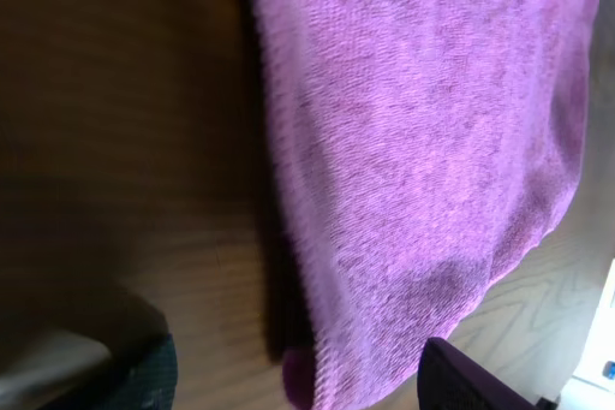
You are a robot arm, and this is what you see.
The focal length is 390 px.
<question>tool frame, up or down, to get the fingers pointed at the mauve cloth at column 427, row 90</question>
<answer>up</answer>
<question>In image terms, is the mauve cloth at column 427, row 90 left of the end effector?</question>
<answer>no</answer>
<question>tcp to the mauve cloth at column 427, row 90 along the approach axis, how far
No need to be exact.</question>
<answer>8 centimeters</answer>
